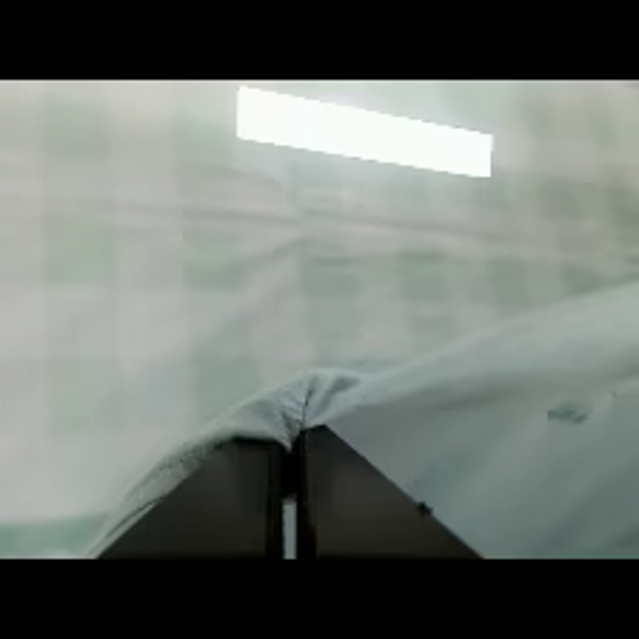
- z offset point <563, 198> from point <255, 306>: 150 mm.
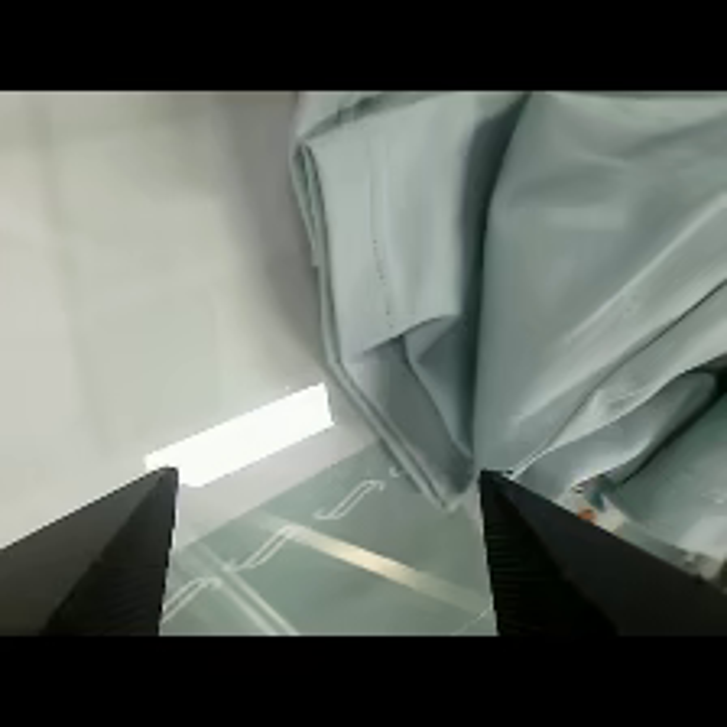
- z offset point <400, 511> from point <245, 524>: 52 mm.
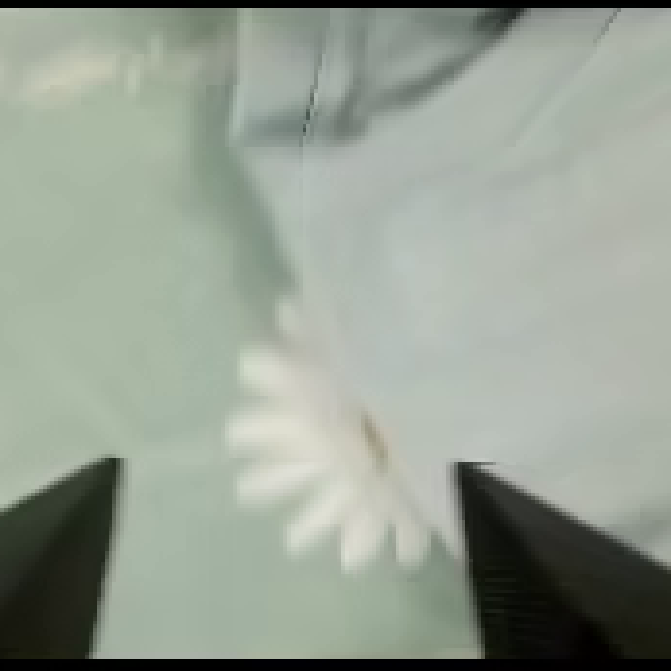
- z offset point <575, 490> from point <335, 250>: 76 mm.
